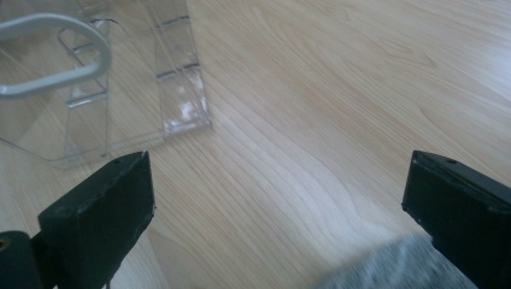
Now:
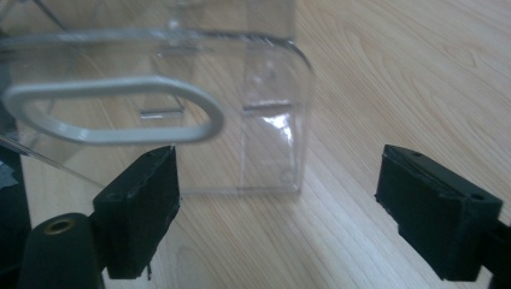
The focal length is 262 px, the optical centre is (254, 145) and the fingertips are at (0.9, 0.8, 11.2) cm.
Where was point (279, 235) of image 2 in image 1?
[201, 167]
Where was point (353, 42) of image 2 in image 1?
[256, 14]
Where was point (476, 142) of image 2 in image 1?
[350, 75]
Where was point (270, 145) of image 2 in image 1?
[182, 98]
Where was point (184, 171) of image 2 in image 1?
[116, 128]
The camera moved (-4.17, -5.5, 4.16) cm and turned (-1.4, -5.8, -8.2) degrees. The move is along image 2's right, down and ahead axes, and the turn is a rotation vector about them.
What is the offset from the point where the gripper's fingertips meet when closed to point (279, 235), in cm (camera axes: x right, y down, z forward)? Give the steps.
Match in image 1: (201, 167)
Lens distortion: small
With the camera's turn undone = (201, 167) rotated by (1.4, 5.8, 8.2) degrees = (226, 155)
Disparity in y = 155 - 235 = -80 px
Pixels from centre = 155 - 145 = 10 px
Depth = (focal length · move down - pixels from centre · move ahead) / disparity = (262 · (-5.5) - 10 · 4.16) / (-80) = (-1441 - 41.6) / (-80) = -1482.6 / (-80) = 18.5 cm
Right of the camera = (x - centre x) · depth / focal length = (279 - 254) · 18.5 / 262 = 1.8 cm
Down from the camera = (y - centre y) · depth / focal length = (235 - 145) · 18.5 / 262 = 6.4 cm
Offset = (right, down, depth) - fingertips = (1.8, 6.4, 18.5) - (0.9, 0.8, 11.2) = (0.9, 5.6, 7.3) cm
Would closing now pinch that exact spot? no
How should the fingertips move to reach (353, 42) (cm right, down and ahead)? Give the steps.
Match in image 1: (256, 14)
Lens distortion: small
With the camera's turn undone = (256, 14) rotated by (1.4, 5.8, 8.2) degrees = (302, 8)
Disparity in x = 302 - 353 = -51 px
Pixels from centre = 302 - 254 = 48 px
Depth = (focal length · move right - pixels from centre · move ahead) / disparity = (262 · (-4.17) - 48 · 4.16) / (-51) = (-1092.54 - 199.68) / (-51) = -1292.22 / (-51) = 25.3 cm
Right of the camera ≈ 9.7 cm
Down from the camera ≈ -10.0 cm
Offset = (right, down, depth) - fingertips = (9.7, -10.0, 25.3) - (0.9, 0.8, 11.2) = (8.8, -10.8, 14.1) cm
Would closing now pinch that exact spot? no
